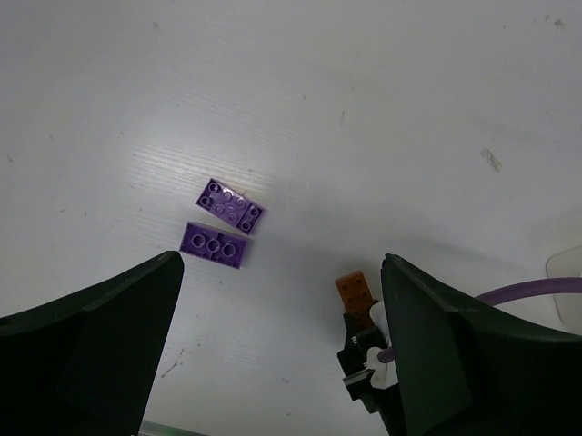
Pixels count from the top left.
Using the orange lego at [358, 300] as the anchor, say whether the purple brick at [219, 199] is right or left of it in the image.
A) left
B) right
A)
Would a 0.7 in gap between the fingers be wide enough for the purple brick at [219, 199]?
A) No
B) Yes
A)
Does the orange lego at [358, 300] need to move down or up in the image so that it reaches the purple brick at [219, 199]?
A) up
B) down
A)
